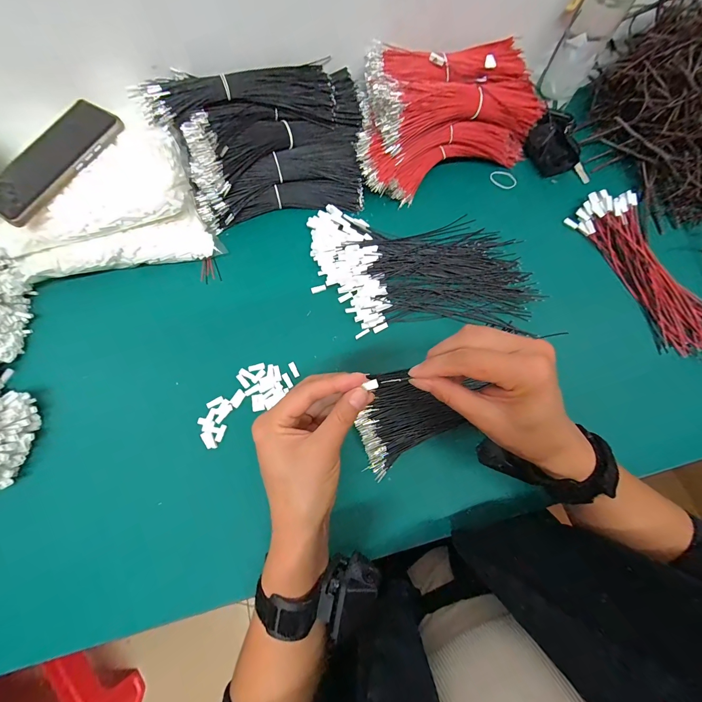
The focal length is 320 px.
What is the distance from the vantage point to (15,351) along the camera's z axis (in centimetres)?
40.0

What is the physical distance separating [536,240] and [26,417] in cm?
71.9

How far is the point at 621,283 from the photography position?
1.499 feet

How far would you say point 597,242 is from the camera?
18.27 inches

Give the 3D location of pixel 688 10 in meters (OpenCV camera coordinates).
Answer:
(0.432, -0.437, 0.416)

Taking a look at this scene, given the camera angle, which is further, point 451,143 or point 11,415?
point 451,143

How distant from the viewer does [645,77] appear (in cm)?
43.7

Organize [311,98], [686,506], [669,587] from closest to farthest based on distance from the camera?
[669,587]
[311,98]
[686,506]

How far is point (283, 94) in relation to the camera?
16.41 inches

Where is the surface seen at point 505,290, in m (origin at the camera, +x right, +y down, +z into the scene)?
(0.210, -0.083, 0.440)

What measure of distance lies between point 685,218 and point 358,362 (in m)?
0.524

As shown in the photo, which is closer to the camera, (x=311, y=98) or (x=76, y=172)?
(x=76, y=172)

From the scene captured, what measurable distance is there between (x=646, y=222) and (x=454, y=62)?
362 mm

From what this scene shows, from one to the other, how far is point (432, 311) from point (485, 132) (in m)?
0.272

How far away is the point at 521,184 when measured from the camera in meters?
0.505

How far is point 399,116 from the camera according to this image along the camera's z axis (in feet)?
1.365

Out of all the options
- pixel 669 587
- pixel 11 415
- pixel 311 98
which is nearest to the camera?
pixel 669 587

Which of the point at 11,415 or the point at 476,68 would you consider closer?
the point at 11,415

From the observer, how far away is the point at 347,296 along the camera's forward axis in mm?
429

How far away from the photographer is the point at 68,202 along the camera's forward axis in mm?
370

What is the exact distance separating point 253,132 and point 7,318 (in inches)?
15.02

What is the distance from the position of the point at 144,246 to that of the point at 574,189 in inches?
24.74

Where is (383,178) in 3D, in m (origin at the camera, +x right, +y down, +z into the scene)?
(0.046, -0.242, 0.457)
